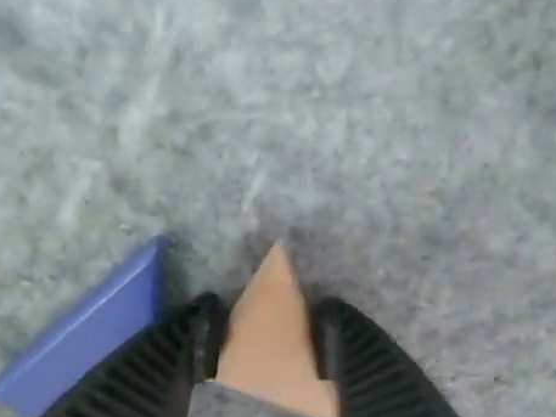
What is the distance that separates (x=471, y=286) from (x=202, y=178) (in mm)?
64

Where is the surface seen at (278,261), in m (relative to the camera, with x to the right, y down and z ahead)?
(0.000, 0.011, 0.113)

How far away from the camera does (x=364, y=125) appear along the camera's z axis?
0.349ft

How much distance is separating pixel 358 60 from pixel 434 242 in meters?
0.042

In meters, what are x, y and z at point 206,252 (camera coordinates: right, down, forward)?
(-0.015, 0.009, 0.113)

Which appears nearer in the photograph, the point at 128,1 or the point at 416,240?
the point at 128,1

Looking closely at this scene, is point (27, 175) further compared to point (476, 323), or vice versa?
point (476, 323)

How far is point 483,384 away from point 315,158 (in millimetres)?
72

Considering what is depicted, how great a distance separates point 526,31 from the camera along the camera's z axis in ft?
0.336

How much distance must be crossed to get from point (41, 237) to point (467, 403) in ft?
0.348

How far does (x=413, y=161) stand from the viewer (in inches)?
4.32

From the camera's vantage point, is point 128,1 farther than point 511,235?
No

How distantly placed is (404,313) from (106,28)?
8.4 cm

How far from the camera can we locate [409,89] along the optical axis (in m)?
0.105

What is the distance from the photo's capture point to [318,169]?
0.109 meters

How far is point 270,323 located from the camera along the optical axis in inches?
4.49

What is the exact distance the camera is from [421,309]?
123 mm

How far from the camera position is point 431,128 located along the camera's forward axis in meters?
0.108

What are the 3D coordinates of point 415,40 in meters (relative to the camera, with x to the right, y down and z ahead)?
(0.025, -0.030, 0.101)

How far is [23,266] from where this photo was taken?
0.112 metres

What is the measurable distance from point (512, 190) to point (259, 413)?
77mm
